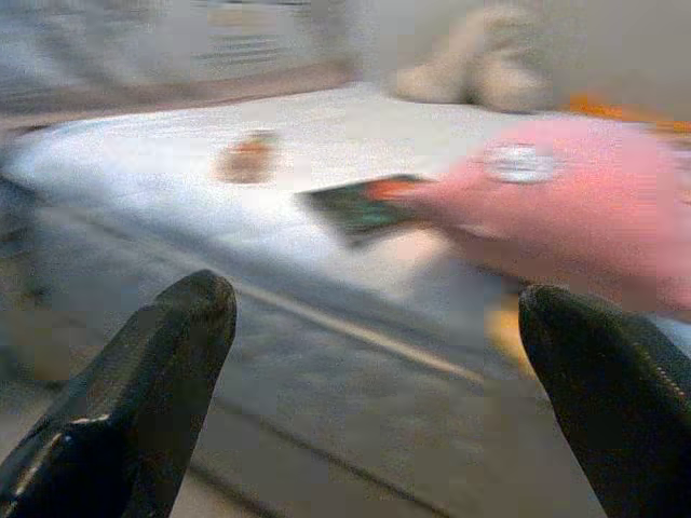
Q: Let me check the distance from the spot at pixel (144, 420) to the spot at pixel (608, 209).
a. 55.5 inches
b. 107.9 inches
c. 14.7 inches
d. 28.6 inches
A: c
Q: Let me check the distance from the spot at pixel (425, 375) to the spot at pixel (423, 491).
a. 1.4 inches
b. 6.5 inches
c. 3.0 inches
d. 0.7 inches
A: b
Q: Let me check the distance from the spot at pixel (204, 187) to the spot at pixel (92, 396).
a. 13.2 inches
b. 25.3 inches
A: b
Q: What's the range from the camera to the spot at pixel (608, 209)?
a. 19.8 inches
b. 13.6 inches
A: b
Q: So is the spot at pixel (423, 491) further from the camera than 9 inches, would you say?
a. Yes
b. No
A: a
